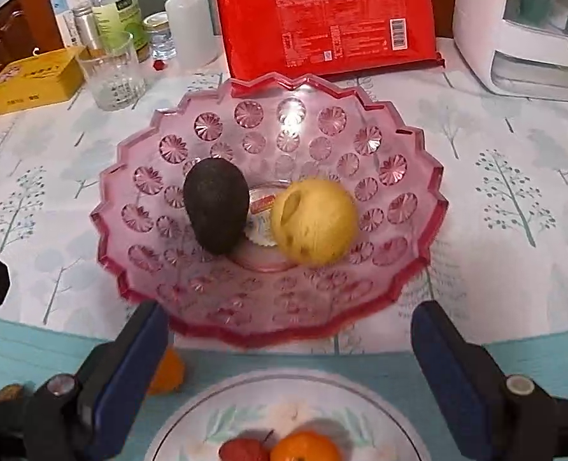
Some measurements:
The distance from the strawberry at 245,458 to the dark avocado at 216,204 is 0.189 m.
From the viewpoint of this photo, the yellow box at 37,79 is 0.479 m away.
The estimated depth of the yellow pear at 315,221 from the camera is 0.270 m.
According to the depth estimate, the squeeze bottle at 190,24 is 0.478 m from the camera.
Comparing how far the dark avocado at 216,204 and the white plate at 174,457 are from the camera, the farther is the dark avocado.
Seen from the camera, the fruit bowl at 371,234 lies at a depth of 0.306 m.
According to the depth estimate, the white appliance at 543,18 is 0.340 m from the camera.
